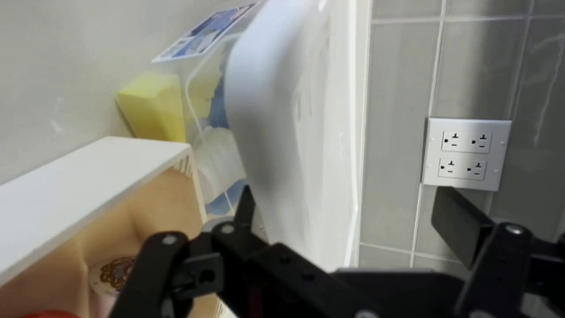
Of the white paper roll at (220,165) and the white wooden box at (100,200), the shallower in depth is the white wooden box.
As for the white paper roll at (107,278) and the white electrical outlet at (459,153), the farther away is the white electrical outlet.
